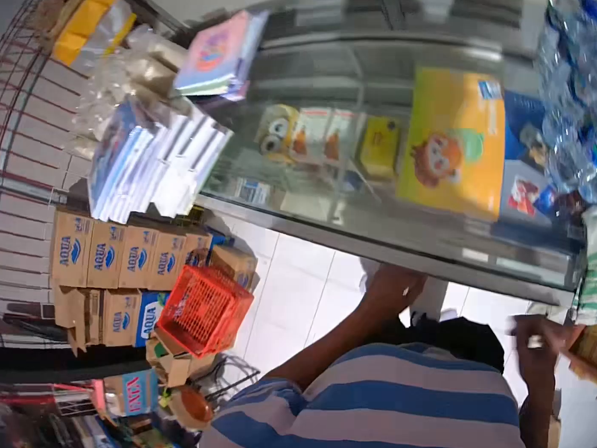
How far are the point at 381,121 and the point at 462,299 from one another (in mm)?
1076

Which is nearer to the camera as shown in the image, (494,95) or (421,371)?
(421,371)

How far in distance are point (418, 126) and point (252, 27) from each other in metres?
0.423

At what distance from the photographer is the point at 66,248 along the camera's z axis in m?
0.885

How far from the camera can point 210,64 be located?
47.3 centimetres

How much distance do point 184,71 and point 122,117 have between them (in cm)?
18.9

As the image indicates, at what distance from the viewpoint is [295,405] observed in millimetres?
250

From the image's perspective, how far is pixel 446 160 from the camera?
1.350 ft

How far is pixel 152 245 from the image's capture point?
1315 mm

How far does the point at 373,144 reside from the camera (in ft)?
1.896

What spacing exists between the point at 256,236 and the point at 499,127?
163.3 centimetres

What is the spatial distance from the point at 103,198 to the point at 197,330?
1.395m

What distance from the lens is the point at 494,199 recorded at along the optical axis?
1.196 ft

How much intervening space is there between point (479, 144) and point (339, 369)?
0.442m

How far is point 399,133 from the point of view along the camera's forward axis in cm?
56.5

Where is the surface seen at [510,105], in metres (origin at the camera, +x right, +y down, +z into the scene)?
(0.413, -0.224, 0.345)

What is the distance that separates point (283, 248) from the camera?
167.9cm

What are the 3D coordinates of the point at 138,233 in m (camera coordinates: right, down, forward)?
(-0.862, 0.061, 1.231)

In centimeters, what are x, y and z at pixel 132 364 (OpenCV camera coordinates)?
(-109.7, 94.8, 129.5)
